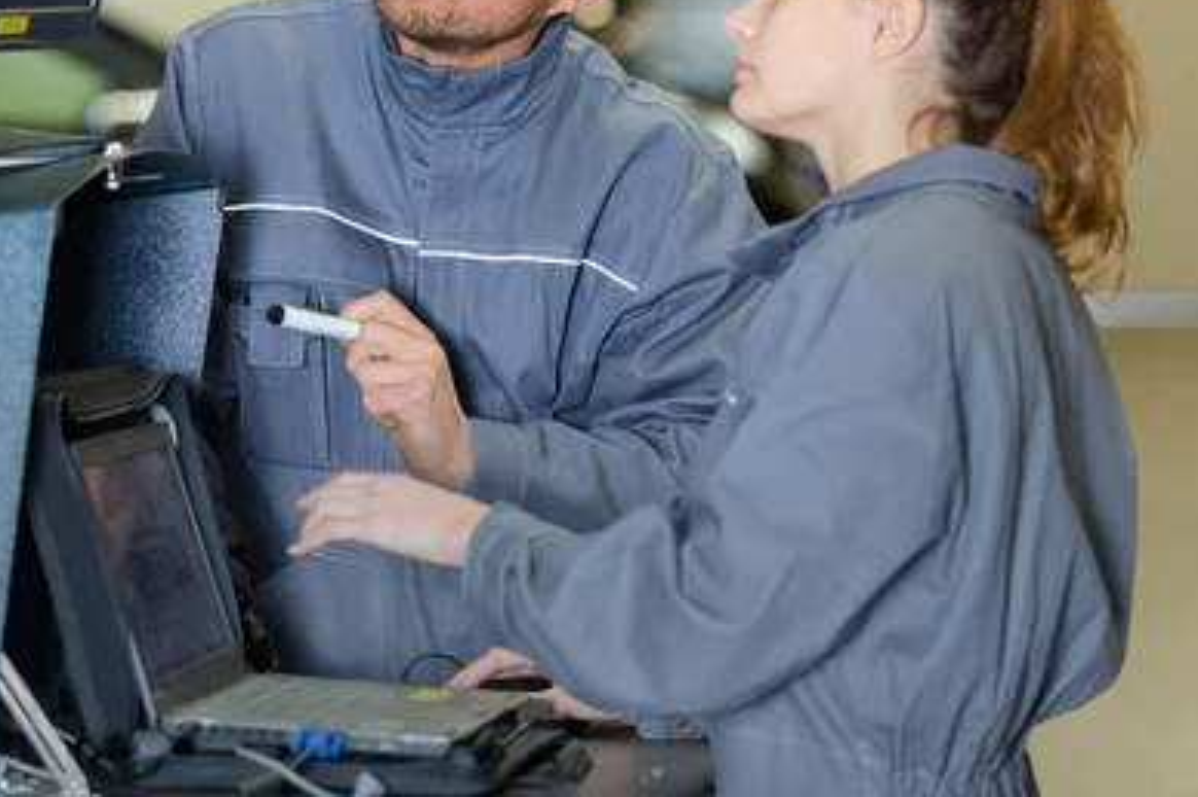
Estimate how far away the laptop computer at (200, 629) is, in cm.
210.9
